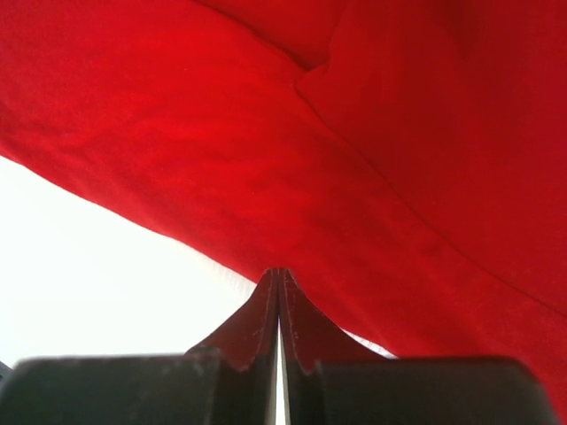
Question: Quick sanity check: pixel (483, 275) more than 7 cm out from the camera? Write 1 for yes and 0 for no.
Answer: 1

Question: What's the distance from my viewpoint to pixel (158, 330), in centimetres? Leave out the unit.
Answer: 27.3

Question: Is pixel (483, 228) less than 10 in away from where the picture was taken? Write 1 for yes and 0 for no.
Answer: 1

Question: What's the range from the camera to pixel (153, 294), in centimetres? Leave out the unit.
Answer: 26.1

